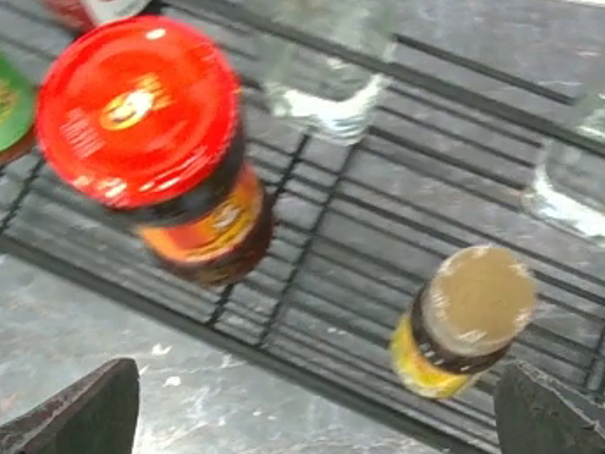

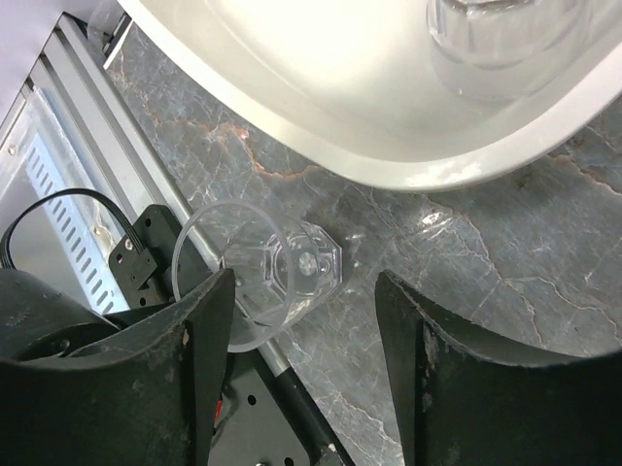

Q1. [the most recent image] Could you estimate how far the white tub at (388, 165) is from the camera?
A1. Roughly 4.7 inches.

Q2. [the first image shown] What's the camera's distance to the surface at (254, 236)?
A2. Roughly 12.5 inches.

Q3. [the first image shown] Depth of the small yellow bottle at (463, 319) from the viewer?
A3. Roughly 7.2 inches.

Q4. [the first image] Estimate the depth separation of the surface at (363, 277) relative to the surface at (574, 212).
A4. Roughly 6.6 inches.

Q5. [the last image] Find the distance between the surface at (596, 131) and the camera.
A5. Roughly 6.3 inches.

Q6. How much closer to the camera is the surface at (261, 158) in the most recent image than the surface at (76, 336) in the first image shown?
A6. 10.3 inches.

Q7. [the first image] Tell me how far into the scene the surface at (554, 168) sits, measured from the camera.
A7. Roughly 12.6 inches.

